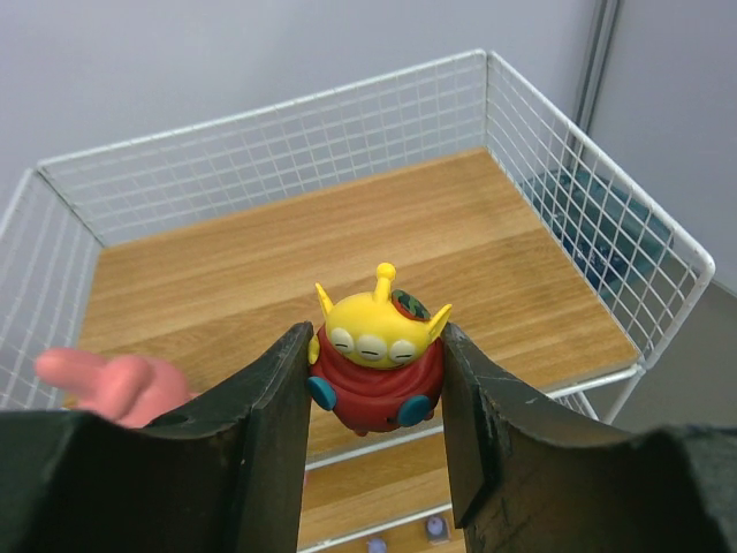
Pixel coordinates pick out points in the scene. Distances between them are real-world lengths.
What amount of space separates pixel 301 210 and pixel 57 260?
155 millimetres

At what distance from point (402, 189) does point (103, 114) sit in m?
0.33

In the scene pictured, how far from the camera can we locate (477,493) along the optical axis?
0.294 feet

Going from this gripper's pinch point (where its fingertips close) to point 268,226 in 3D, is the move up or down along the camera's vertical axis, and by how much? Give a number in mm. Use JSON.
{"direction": "up", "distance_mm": 54}

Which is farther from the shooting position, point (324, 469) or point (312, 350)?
point (324, 469)

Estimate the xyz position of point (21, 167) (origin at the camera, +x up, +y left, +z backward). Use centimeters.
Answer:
(10.7, 34.3, -43.3)

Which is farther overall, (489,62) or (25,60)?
(25,60)

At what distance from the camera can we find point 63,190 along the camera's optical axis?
0.30 m

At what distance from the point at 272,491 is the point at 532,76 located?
77.4 centimetres

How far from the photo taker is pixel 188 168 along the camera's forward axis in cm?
51.5

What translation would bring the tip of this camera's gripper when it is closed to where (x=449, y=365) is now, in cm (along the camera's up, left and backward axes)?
(-0.5, -2.0, 2.7)

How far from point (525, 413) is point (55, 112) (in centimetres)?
51.3

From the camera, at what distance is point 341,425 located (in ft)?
0.69

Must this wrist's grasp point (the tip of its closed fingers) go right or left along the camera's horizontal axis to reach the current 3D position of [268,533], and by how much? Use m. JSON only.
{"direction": "left", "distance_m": 0.021}

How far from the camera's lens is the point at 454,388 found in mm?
115

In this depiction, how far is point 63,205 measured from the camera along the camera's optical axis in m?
0.30

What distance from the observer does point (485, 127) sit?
32.6 centimetres

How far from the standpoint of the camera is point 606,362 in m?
0.21

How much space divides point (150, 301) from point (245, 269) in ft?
0.20

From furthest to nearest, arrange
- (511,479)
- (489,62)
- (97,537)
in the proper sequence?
(489,62) > (511,479) > (97,537)

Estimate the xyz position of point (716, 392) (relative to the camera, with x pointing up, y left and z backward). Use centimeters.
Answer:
(-15.3, -45.7, -59.3)

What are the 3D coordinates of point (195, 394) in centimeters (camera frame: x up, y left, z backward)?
(-5.9, 9.1, -22.7)

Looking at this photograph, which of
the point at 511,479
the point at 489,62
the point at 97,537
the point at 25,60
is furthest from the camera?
the point at 25,60

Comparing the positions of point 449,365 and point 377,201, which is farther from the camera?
point 377,201

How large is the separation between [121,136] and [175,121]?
56 millimetres

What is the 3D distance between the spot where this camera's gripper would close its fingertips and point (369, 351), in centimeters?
3.4

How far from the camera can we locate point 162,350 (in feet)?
0.83
